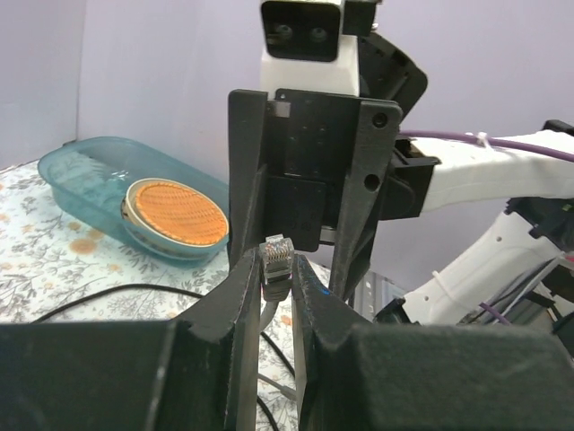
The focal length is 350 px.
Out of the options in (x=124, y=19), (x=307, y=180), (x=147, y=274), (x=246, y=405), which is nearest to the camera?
(x=246, y=405)

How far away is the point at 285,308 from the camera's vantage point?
0.632m

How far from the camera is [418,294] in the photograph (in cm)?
49.7

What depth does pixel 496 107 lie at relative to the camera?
0.604 meters

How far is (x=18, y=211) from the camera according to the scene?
23.12 inches

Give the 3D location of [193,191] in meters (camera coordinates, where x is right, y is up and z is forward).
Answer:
(-0.182, 0.057, 0.740)

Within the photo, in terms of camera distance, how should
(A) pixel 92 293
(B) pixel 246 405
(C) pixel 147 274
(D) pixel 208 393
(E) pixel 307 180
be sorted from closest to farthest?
1. (D) pixel 208 393
2. (B) pixel 246 405
3. (E) pixel 307 180
4. (A) pixel 92 293
5. (C) pixel 147 274

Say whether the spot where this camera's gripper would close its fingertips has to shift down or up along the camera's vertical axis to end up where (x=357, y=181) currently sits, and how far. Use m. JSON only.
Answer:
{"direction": "up", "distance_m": 0.037}

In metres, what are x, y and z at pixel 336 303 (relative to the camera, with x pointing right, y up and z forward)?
(0.014, -0.022, 0.089)

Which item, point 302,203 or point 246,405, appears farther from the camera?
point 302,203

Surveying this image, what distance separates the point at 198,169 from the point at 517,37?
63.9 cm

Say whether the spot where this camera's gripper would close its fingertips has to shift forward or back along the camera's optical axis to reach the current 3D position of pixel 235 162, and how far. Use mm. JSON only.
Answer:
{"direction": "forward", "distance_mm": 41}

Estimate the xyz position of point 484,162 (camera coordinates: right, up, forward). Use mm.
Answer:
(189, 52, 321)

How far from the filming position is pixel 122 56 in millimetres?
725

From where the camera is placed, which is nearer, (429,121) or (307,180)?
(307,180)

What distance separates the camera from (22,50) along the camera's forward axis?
609mm

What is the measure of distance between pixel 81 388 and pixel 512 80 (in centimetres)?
72.7

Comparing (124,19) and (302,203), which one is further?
(124,19)

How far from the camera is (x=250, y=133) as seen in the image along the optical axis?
0.191m

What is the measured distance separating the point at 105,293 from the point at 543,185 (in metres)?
0.569

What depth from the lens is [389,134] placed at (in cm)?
18.2

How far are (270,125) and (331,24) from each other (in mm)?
60

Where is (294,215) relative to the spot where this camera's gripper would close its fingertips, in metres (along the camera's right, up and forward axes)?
(0.011, 0.020, 0.073)

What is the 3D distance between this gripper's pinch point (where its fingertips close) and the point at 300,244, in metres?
0.082

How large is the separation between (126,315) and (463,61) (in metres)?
0.671

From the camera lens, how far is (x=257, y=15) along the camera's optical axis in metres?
0.637

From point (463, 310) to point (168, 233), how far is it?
457 mm
